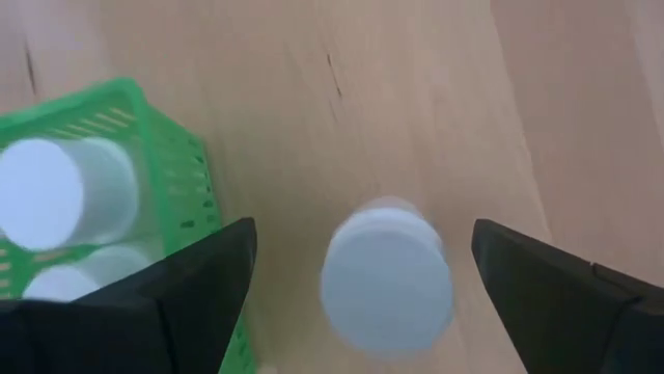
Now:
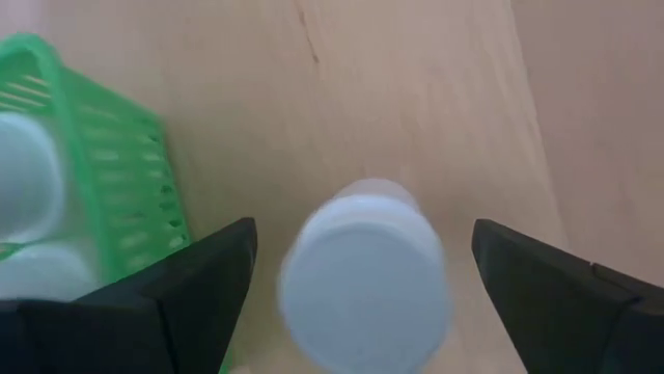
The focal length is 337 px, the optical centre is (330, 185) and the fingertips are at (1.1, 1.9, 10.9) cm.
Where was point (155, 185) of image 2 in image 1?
[201, 198]
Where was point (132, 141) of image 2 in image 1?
[185, 161]
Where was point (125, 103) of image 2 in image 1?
[179, 126]
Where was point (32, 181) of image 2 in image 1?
[114, 192]
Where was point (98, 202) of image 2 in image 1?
[165, 210]
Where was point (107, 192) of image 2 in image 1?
[171, 202]
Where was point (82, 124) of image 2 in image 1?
[159, 148]
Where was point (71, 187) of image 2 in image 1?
[144, 198]
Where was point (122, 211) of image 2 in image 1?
[179, 219]
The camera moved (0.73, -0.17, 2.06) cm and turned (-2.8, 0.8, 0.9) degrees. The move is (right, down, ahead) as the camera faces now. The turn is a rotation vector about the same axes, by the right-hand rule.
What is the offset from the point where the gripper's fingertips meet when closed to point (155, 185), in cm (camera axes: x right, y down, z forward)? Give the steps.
Match in image 1: (201, 198)
Lens distortion: small
With the camera's turn undone = (201, 198) rotated by (2.8, -0.8, -0.9) degrees = (196, 184)
Parallax in x = 196 - 155 = 41 px
Pixels from centre = 196 - 330 = -134 px
Depth = (focal length * move right - pixels from centre * move ahead) / parallax = (337 * 0.73 - (-134) * 2.06) / 41 = (246.01 - (-276.04)) / 41 = 522.05 / 41 = 12.7 cm
Right of the camera = (x - centre x) * depth / focal length = (155 - 330) * 12.7 / 337 = -6.6 cm
Down from the camera = (y - centre y) * depth / focal length = (185 - 185) * 12.7 / 337 = 0.0 cm
Offset = (right, down, depth) - fingertips = (-6.6, 0.0, 12.7) - (1.1, 1.9, 10.9) = (-7.7, -1.9, 1.8) cm
Between the fingers? no
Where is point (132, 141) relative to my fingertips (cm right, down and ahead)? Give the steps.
Match in image 1: (185, 161)
Lens distortion: small
With the camera's turn undone = (185, 161) rotated by (2.8, -0.8, -0.9) degrees = (178, 147)
Parallax in x = 178 - 132 = 46 px
Pixels from centre = 178 - 330 = -152 px
Depth = (focal length * move right - pixels from centre * move ahead) / parallax = (337 * 0.73 - (-152) * 2.06) / 46 = (246.01 - (-313.12)) / 46 = 559.13 / 46 = 12.2 cm
Right of the camera = (x - centre x) * depth / focal length = (132 - 330) * 12.2 / 337 = -7.2 cm
Down from the camera = (y - centre y) * depth / focal length = (141 - 185) * 12.2 / 337 = -1.6 cm
Offset = (right, down, depth) - fingertips = (-7.2, -1.6, 12.2) - (1.1, 1.9, 10.9) = (-8.3, -3.5, 1.3) cm
Between the fingers? no
